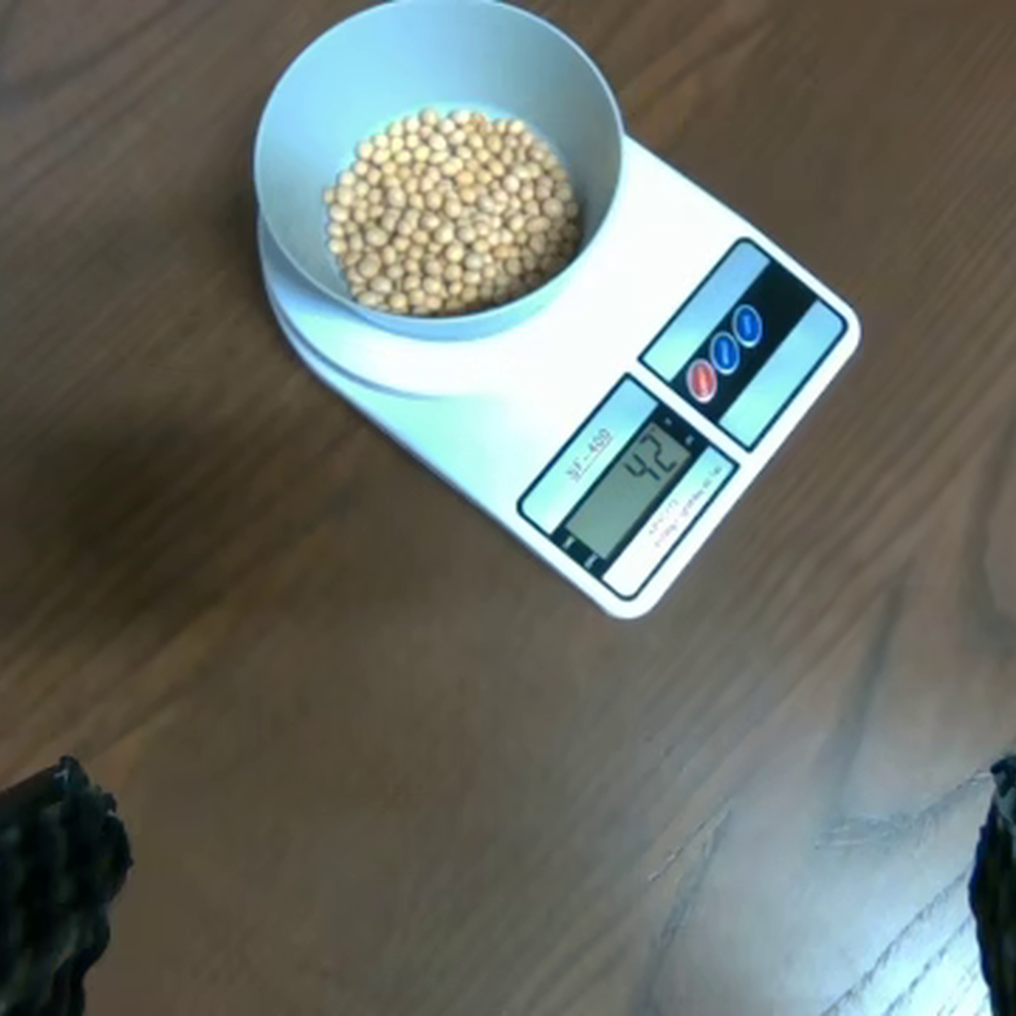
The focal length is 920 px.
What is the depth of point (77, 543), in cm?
35.3
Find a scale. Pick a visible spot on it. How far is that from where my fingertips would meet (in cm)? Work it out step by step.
Where the fingertips would meet: pixel (543, 832), depth ≈ 9.5 cm
Scale: pixel (599, 419), depth ≈ 34.2 cm
Ahead = object depth - fingertip depth = 34.2 - 9.5 = 24.7 cm
Right of the fingertips ≈ 1.9 cm
Down from the fingertips ≈ -6.7 cm
Straight-line distance = √(ahead² + right² + down²) = √(24.7² + 1.9² + (-6.7)²) = 25.7 cm
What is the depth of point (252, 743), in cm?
33.6
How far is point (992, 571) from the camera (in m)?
0.352
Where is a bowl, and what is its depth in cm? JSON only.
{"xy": [424, 55], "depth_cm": 32.4}
